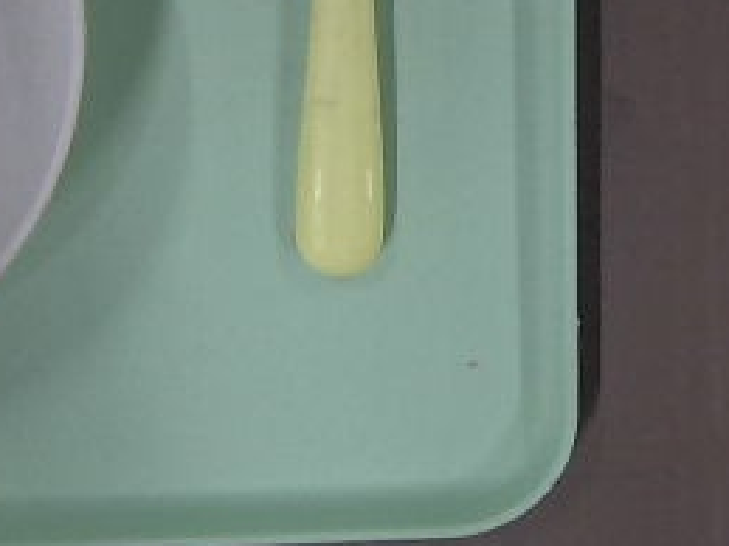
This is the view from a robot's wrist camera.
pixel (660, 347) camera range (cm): 35
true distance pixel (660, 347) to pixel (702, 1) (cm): 9
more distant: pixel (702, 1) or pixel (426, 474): pixel (426, 474)
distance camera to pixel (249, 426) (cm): 36
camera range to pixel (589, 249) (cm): 34
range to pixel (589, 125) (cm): 33
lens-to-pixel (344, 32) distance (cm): 32
